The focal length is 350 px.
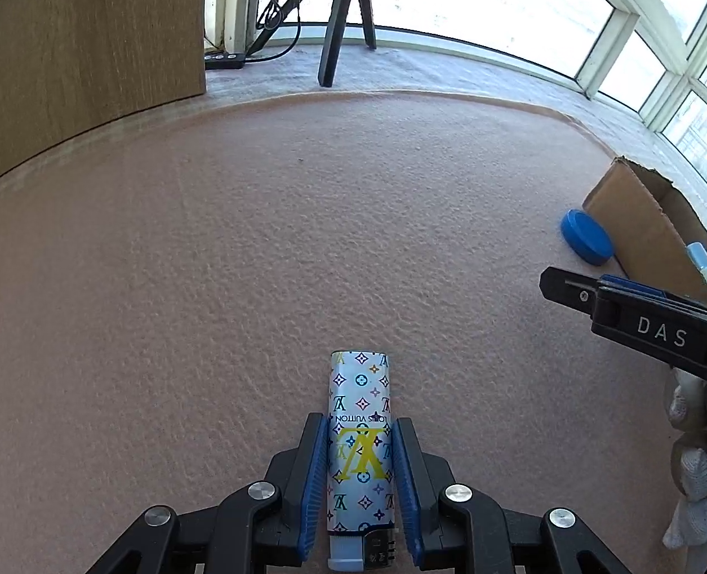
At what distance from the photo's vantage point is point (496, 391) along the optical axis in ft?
0.474

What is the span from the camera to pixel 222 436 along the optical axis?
11.4 centimetres

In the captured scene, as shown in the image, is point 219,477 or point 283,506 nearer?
point 283,506

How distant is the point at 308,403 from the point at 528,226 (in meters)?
0.193

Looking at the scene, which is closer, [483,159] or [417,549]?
[417,549]

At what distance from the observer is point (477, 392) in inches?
5.63

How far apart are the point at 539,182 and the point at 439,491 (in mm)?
282

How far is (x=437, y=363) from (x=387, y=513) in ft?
0.235

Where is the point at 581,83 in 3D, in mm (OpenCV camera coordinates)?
(615, -595, 686)

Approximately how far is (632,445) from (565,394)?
6.6 cm

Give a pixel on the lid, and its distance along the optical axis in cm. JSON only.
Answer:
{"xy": [587, 237], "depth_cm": 21.8}

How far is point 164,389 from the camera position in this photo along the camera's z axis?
0.389ft

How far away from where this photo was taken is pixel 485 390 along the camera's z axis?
0.473 feet

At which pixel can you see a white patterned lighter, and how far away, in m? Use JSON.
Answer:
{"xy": [361, 446], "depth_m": 0.107}

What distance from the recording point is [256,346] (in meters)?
0.137

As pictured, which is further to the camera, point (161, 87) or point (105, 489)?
point (161, 87)

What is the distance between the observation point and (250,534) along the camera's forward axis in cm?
5.6

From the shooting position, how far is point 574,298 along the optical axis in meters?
0.154

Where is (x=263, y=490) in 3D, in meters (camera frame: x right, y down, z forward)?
(-0.022, 0.048, 0.071)
